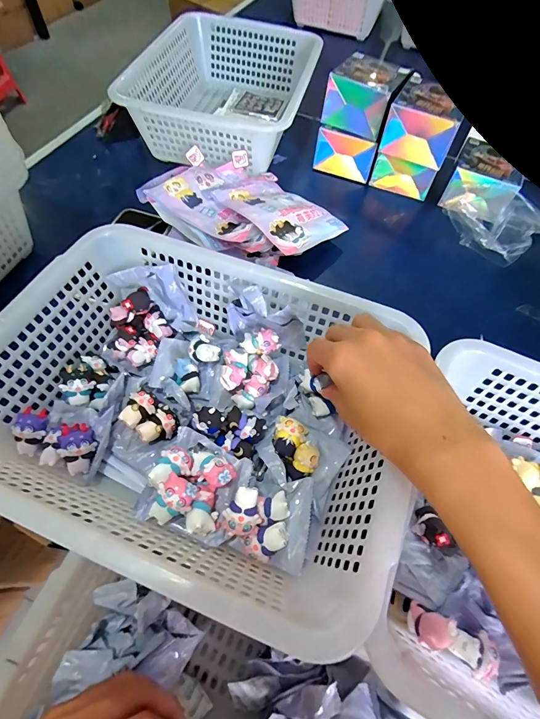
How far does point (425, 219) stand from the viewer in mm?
581

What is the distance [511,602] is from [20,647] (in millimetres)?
345

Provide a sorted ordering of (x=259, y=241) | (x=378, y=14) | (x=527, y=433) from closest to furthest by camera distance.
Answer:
(x=527, y=433)
(x=259, y=241)
(x=378, y=14)

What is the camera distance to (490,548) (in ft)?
0.573

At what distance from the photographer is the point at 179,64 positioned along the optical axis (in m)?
0.717

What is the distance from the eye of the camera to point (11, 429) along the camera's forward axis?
309mm

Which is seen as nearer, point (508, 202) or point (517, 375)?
point (517, 375)

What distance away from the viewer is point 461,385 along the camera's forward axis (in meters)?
0.340

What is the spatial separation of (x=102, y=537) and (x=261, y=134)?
548 millimetres

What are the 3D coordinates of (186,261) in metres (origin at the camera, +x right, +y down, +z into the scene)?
(-0.085, -0.099, 0.359)

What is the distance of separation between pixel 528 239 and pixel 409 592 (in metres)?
0.512

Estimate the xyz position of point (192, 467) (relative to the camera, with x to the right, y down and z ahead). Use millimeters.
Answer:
(-65, 90, 293)

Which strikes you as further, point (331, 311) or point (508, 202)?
point (508, 202)

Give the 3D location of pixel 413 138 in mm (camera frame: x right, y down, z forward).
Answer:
(215, -332, 529)

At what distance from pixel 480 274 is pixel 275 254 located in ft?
0.993

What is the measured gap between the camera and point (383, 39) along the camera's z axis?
1.046 m

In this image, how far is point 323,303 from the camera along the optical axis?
0.337m

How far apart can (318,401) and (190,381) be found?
0.424 ft

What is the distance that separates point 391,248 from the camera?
53.8cm

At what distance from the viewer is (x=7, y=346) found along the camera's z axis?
0.294m

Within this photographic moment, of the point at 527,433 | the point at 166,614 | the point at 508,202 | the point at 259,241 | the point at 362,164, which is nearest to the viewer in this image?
the point at 166,614

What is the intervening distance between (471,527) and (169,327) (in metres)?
0.320

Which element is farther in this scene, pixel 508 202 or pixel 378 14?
pixel 378 14
